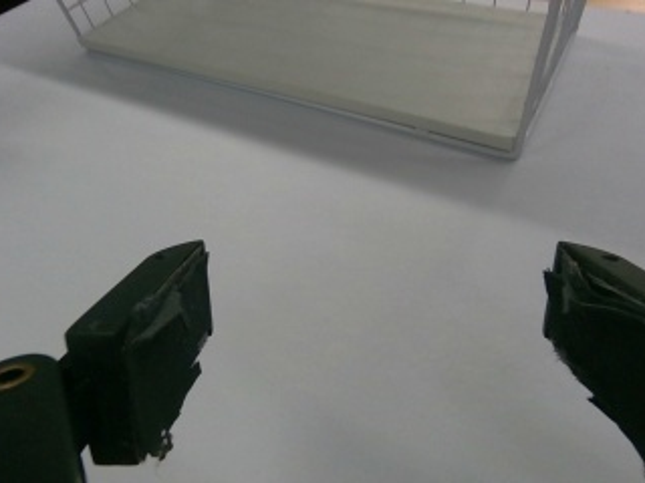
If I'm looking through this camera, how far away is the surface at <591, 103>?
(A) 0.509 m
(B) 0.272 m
(B) 0.272 m
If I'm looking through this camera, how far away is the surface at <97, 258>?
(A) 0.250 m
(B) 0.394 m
(A) 0.250 m
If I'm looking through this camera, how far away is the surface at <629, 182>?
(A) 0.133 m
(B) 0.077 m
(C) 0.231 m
(C) 0.231 m
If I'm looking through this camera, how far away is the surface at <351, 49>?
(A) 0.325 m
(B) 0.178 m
(A) 0.325 m
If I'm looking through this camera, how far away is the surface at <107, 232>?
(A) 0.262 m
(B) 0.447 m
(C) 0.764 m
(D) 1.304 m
(A) 0.262 m
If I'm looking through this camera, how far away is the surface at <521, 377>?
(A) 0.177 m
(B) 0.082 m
(A) 0.177 m
